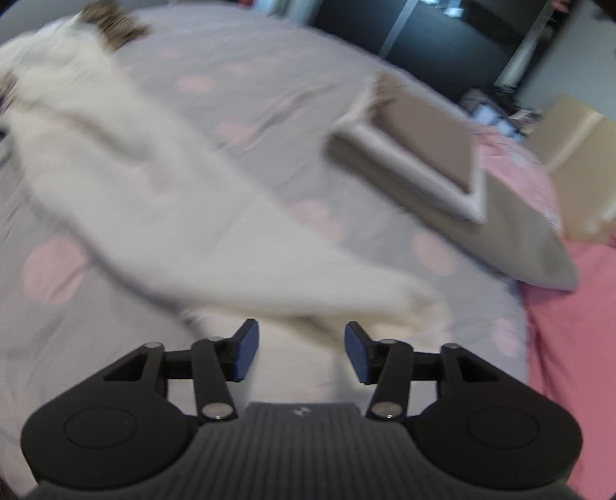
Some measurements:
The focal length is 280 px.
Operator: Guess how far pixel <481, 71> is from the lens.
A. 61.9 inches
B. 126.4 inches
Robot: A
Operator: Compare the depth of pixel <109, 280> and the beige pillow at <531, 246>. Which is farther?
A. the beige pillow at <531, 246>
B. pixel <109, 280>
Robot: A
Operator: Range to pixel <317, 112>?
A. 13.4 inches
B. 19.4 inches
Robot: B
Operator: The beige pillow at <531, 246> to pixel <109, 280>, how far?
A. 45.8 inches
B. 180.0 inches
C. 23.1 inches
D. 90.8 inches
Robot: C
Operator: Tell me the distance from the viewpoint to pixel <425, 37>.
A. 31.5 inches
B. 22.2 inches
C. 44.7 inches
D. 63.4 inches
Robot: D
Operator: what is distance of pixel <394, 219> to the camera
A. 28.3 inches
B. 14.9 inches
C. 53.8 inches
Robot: B
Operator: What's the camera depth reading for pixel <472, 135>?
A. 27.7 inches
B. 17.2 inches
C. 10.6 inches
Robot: B
